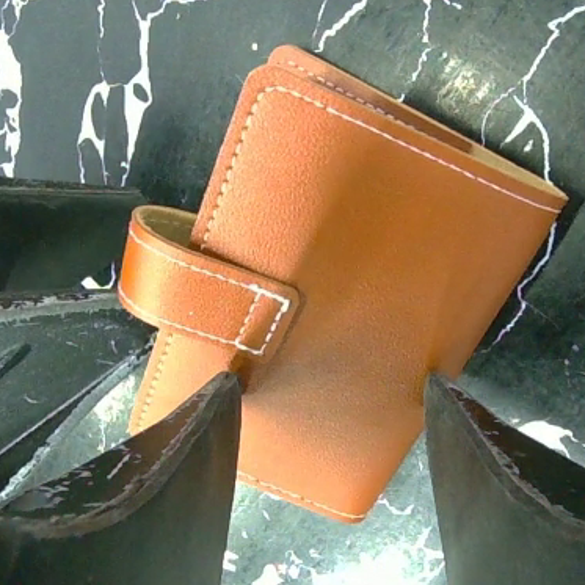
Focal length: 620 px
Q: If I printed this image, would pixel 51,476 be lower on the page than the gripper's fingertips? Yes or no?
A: yes
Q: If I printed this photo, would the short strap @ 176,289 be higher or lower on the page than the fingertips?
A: higher
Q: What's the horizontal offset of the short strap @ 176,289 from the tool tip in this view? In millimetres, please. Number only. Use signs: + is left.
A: 34
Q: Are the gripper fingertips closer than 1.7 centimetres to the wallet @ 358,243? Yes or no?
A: no
